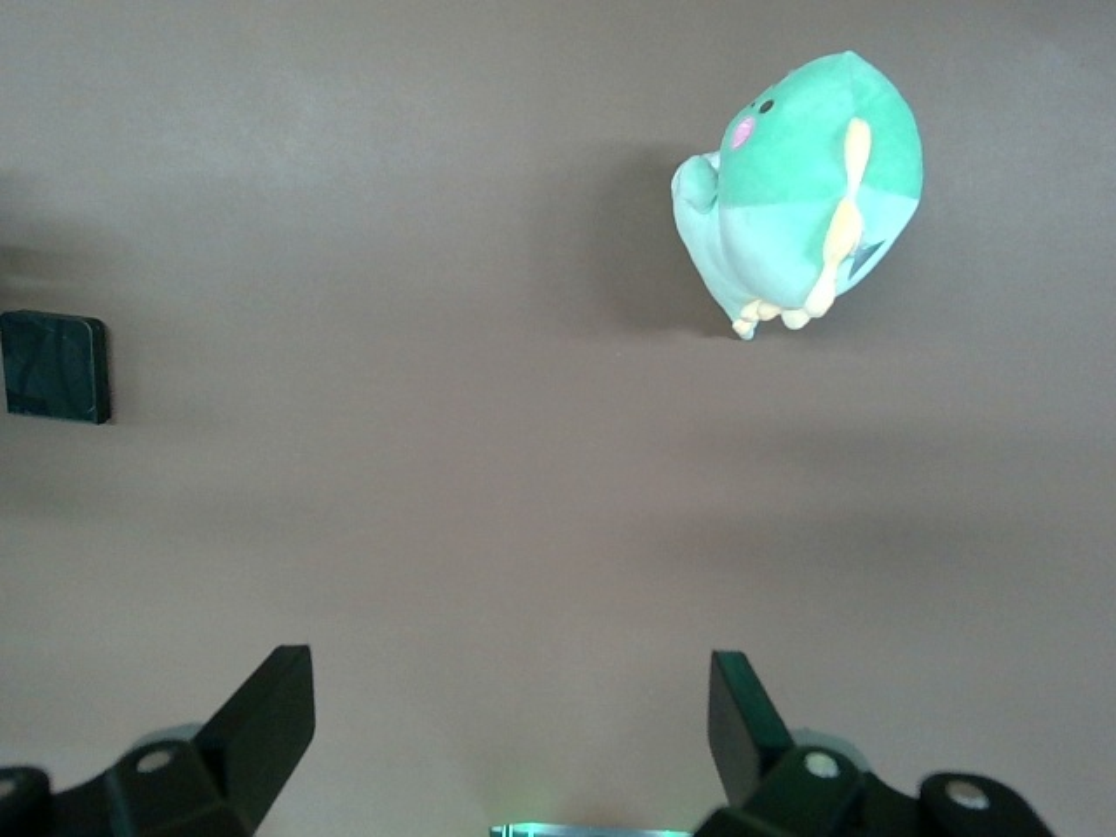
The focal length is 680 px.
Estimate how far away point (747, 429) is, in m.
0.54
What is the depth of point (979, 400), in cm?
53.3
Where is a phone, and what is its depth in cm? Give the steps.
Location: (56, 367)
Edge pixels: (55, 314), (55, 417)
Size in pixels = 417 − 314 = 103 px
Real size ≈ 8.3 cm
Distance from the camera = focal length × real size / size in pixels = 680 × 8.3 / 103 = 54.8 cm
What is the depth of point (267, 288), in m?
0.52
